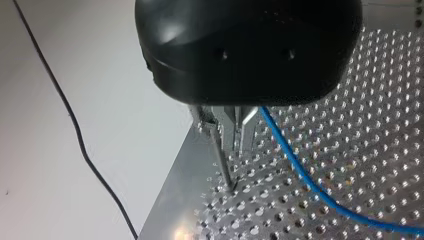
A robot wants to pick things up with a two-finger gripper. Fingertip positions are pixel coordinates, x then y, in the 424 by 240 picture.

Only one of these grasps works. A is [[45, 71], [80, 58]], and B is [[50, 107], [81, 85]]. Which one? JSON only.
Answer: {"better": "B", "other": "misses"}

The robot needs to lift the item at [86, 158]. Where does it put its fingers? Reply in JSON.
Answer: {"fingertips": [[55, 102], [74, 93]]}

